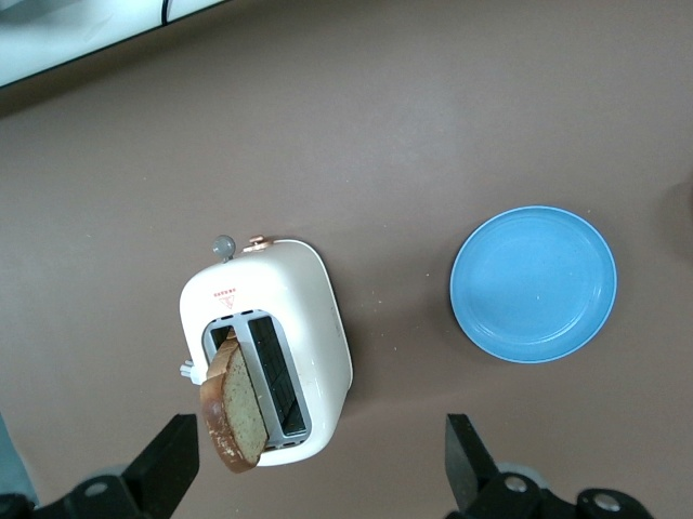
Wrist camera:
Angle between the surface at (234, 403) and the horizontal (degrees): 87
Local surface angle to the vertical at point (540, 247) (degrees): 87
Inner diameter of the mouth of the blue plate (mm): 187
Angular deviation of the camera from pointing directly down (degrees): 12
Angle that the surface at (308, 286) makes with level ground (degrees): 89
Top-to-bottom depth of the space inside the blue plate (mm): 14
